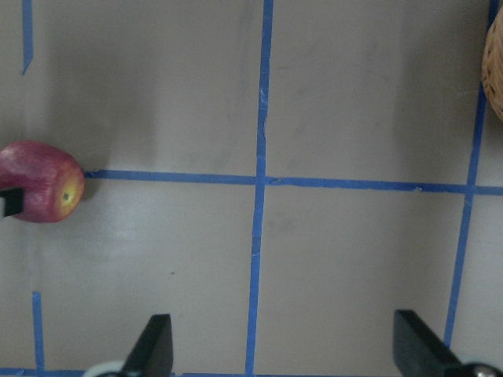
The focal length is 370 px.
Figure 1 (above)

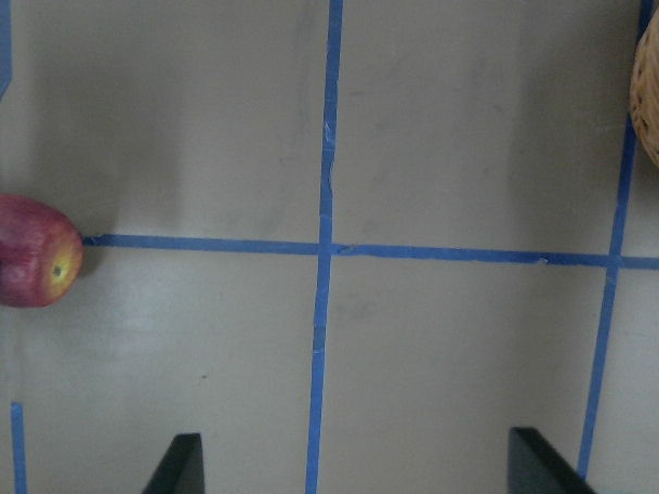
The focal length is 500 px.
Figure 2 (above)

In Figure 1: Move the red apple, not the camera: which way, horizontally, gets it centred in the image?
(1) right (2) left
(1)
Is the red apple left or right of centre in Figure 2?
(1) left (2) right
(1)
